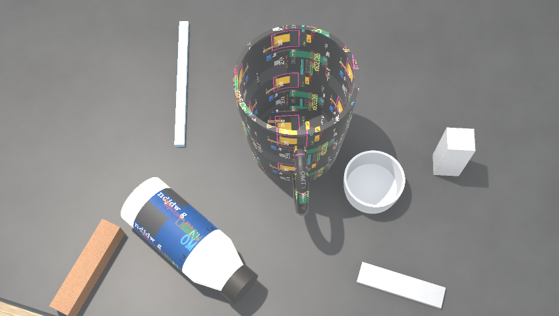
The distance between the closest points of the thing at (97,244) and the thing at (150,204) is 7mm.
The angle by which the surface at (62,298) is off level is 0°.
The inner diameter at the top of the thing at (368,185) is 48mm.
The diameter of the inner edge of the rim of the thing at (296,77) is 87mm.
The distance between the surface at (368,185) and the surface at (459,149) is 88mm.
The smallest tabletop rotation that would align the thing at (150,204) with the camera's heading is 48°.
